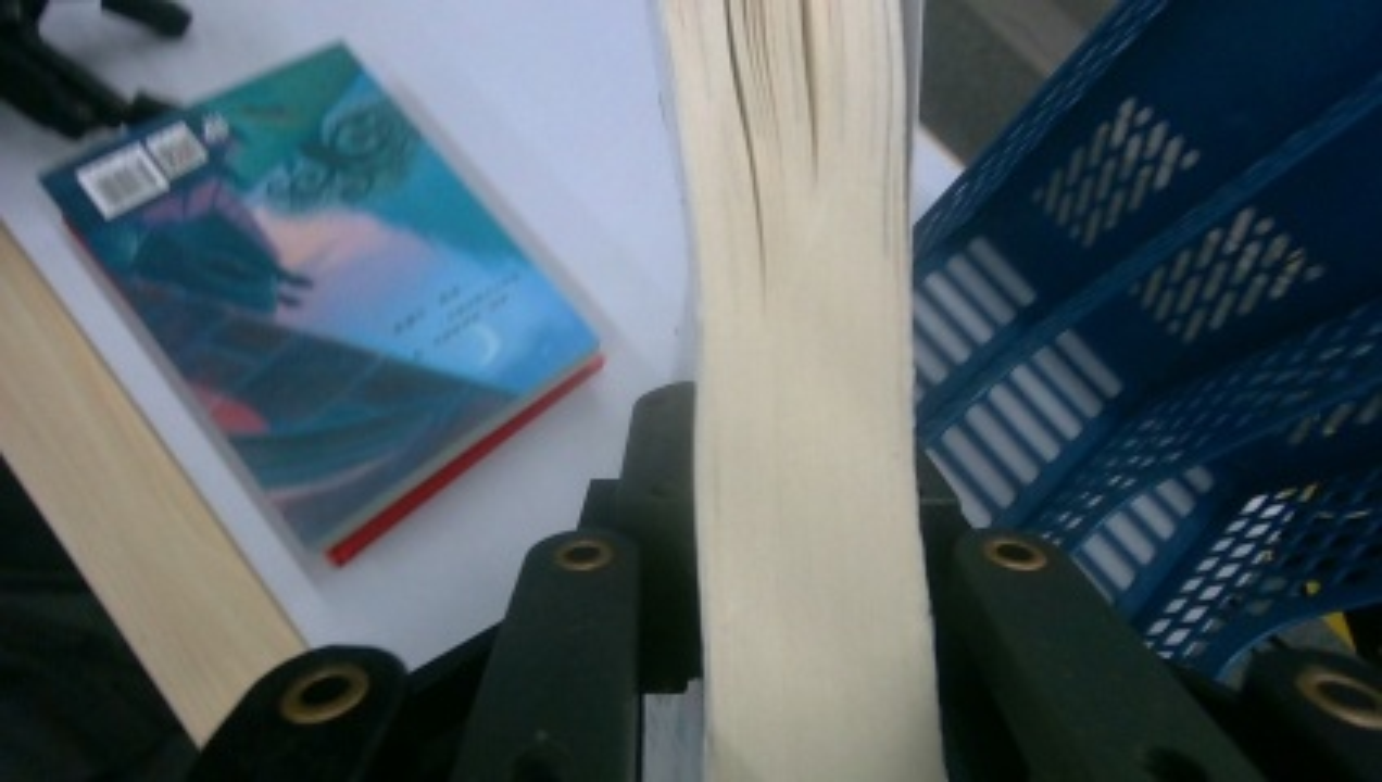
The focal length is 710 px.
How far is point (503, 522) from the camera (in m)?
0.375
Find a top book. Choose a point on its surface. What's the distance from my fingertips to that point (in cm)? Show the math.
Where the fingertips would meet: at (746, 432), depth: about 11.2 cm
Top book: at (366, 337), depth: about 34.9 cm
Forward = object depth - fingertip depth = 34.9 - 11.2 = 23.7 cm
Right of the fingertips: about -16.8 cm
Down from the fingertips: about -3.3 cm
Distance = sqrt(forward^2 + right^2 + down^2) = sqrt(23.7^2 + (-16.8)^2 + (-3.3)^2) = 29.2 cm
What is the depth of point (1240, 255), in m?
0.372
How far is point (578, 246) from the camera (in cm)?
43.7
